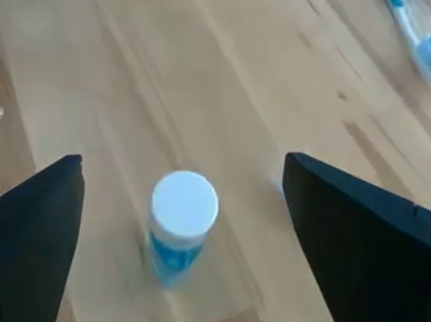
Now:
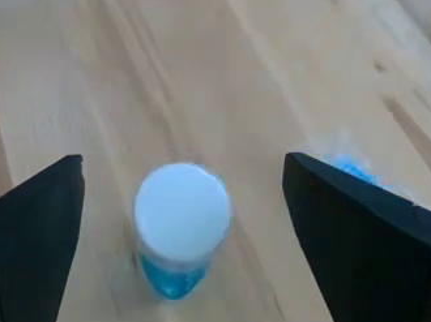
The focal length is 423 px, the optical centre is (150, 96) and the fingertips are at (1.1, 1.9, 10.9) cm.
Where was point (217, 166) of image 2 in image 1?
[210, 176]
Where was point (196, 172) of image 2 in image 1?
[195, 177]
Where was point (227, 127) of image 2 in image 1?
[218, 144]
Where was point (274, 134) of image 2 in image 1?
[255, 152]
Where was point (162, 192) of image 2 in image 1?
[171, 192]
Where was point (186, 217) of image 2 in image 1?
[187, 208]
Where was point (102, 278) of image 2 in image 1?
[118, 272]
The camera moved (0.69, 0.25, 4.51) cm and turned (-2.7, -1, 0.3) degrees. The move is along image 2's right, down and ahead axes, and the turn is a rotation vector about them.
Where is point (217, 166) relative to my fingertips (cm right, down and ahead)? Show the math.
Match in image 1: (210, 176)
Lens distortion: small, but there's too little parallax to triangulate reliably
Depth by eye ≈ 19.2 cm
Right of the camera = (x − centre x) × depth ÷ focal length = (217 − 150) × 19.2 ÷ 423 = 3.0 cm
Down from the camera = (y − centre y) × depth ÷ focal length = (166 − 96) × 19.2 ÷ 423 = 3.2 cm
Offset = (right, down, depth) − fingertips = (3.0, 3.2, 19.2) − (1.1, 1.9, 10.9) = (1.9, 1.3, 8.3) cm
Between the fingers? no
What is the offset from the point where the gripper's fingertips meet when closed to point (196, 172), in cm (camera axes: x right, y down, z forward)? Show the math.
Match in image 1: (195, 177)
Lens distortion: small
Without the rotation = (195, 177) rotated by (2.7, 1, -0.3) degrees = (202, 156)
Parallax in y = 156 − 172 = -16 px
Pixels from centre = 156 − 96 = 60 px
Depth = (focal length × move down − pixels from centre × move ahead) ÷ parallax = (423 × 0.25 − 60 × 4.51) ÷ (-16) = (105.75 − 270.6) ÷ (-16) = -164.85 ÷ (-16) = 10.3 cm
Right of the camera = (x − centre x) × depth ÷ focal length = (196 − 150) × 10.3 ÷ 423 = 1.1 cm
Down from the camera = (y − centre y) × depth ÷ focal length = (172 − 96) × 10.3 ÷ 423 = 1.9 cm
Offset = (right, down, depth) − fingertips = (1.1, 1.9, 10.3) − (1.1, 1.9, 10.9) = (0.0, 0.0, -0.6) cm
Between the fingers? yes
